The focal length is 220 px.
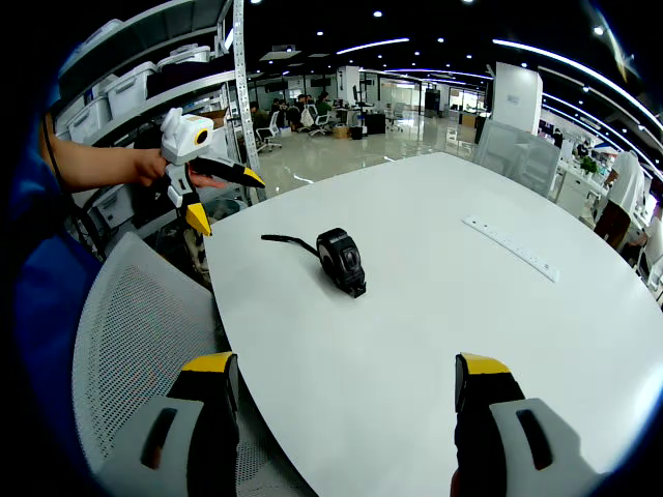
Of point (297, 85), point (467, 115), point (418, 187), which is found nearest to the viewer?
point (418, 187)

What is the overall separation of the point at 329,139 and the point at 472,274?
5.088m

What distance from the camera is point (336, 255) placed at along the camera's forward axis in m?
0.324

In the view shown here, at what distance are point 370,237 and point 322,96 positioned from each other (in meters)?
6.272

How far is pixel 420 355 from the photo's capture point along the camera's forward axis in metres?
0.262

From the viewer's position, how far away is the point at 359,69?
477.4 cm

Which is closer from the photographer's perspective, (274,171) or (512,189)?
(512,189)

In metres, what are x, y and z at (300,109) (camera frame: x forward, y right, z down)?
(5.019, -1.069, -3.971)

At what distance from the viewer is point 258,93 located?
497.6cm

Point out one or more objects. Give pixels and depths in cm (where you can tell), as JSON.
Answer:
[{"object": "tape measure", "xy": [342, 260], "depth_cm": 32.3}, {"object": "mesh chair", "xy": [136, 343]}]

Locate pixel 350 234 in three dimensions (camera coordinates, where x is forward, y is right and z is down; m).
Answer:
(0.476, 0.023, -0.043)

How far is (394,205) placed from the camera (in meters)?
0.567

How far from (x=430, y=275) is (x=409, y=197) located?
30.9 cm

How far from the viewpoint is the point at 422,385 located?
0.754ft

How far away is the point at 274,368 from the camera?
26.1 cm

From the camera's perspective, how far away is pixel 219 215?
131.5 centimetres

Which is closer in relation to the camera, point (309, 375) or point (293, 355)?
point (309, 375)

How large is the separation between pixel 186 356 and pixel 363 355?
0.244 m
